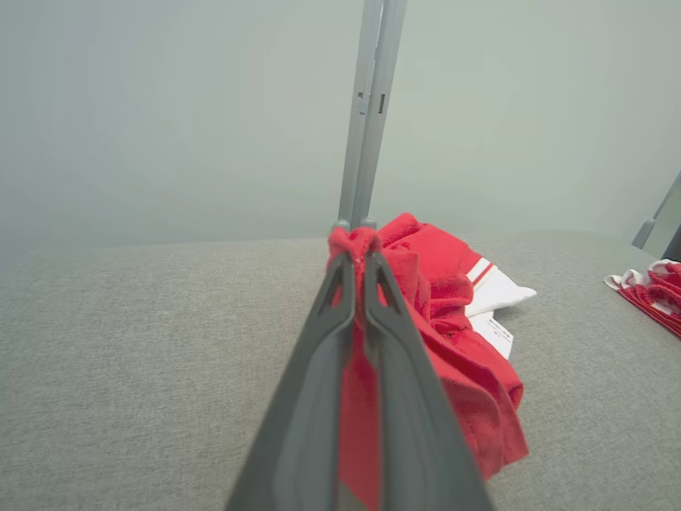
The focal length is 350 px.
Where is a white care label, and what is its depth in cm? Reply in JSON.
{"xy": [488, 323], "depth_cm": 28.9}
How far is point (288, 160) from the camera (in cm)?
65.5
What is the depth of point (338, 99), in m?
0.621
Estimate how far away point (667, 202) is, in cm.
106.1
